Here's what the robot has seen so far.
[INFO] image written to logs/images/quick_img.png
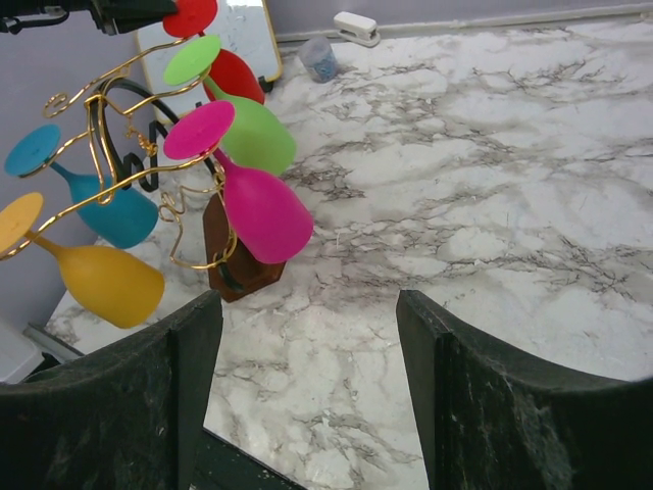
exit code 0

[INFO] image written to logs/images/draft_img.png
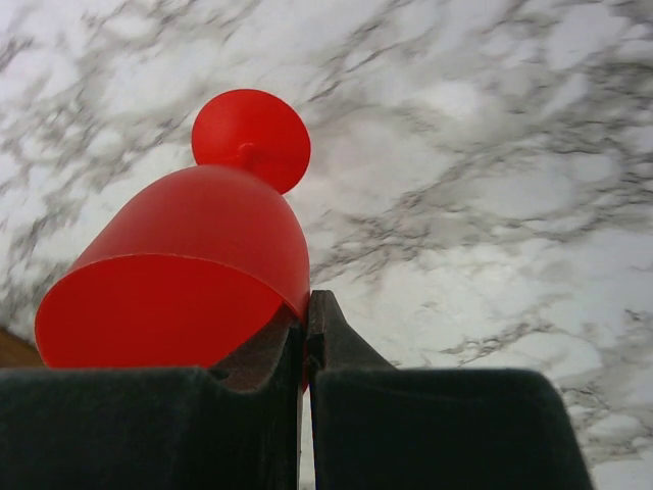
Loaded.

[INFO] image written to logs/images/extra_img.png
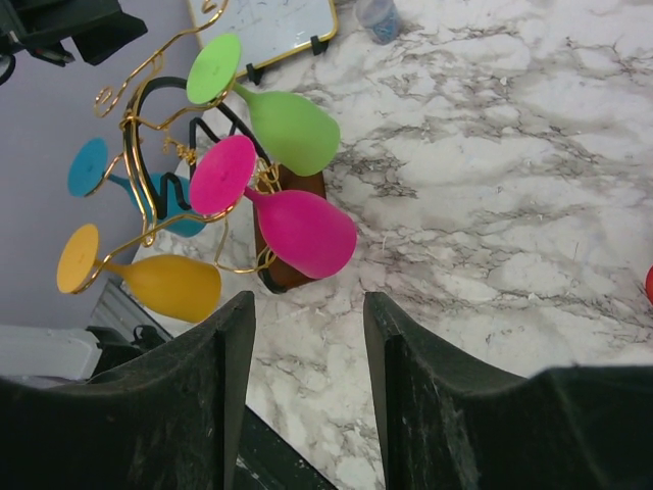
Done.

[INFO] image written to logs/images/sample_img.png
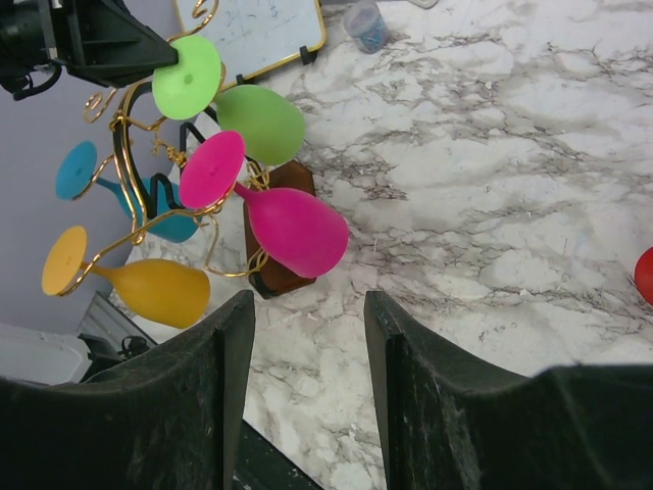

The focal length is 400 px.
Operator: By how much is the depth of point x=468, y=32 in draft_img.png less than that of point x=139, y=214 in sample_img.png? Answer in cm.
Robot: 7.4
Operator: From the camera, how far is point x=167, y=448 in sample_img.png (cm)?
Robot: 6.4
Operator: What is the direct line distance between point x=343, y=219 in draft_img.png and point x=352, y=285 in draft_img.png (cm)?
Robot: 6.4
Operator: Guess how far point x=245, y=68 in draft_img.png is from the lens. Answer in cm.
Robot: 35.7
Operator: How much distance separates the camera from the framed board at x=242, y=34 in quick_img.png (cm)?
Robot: 77.2
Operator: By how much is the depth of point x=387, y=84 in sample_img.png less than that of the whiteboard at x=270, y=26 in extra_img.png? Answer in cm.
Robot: 9.8
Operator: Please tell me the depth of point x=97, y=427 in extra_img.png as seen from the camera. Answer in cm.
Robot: 4.8
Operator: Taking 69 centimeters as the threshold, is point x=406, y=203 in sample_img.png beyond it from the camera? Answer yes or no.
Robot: no
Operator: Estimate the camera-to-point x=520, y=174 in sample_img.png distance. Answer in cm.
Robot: 47.4
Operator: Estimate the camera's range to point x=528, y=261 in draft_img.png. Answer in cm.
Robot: 35.2
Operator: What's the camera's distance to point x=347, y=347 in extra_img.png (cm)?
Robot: 53.4
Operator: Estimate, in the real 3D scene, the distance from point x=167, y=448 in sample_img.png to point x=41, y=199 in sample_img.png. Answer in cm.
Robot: 83.6
